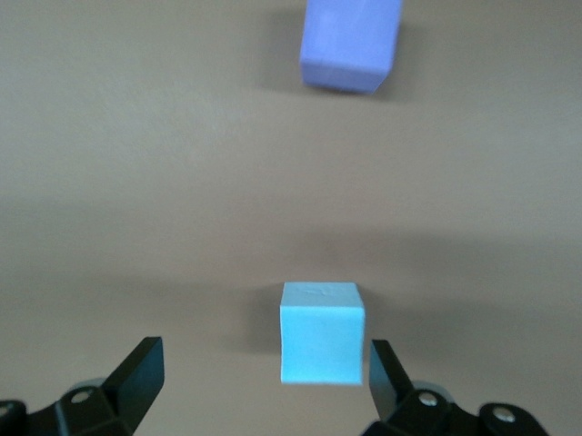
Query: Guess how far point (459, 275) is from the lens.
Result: 0.305 metres.
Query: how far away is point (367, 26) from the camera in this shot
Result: 0.226 metres.
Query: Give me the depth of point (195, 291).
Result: 0.314 metres.
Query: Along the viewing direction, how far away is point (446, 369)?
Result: 0.317 metres.
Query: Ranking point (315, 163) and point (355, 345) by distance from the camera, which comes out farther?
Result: Point (315, 163).
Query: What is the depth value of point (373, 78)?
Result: 0.245 metres.
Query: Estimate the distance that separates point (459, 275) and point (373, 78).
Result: 0.182 metres.
